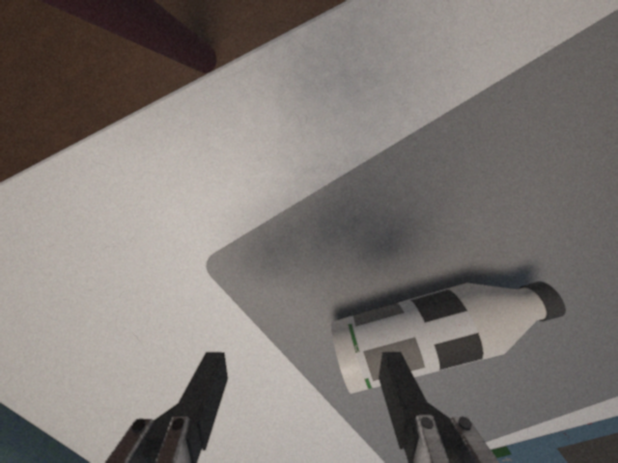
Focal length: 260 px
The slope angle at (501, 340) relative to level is 11°.
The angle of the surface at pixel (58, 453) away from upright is 0°.
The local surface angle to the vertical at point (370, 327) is 10°.
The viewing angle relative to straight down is 24°.
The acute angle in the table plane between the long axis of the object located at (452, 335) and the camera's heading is 76°.
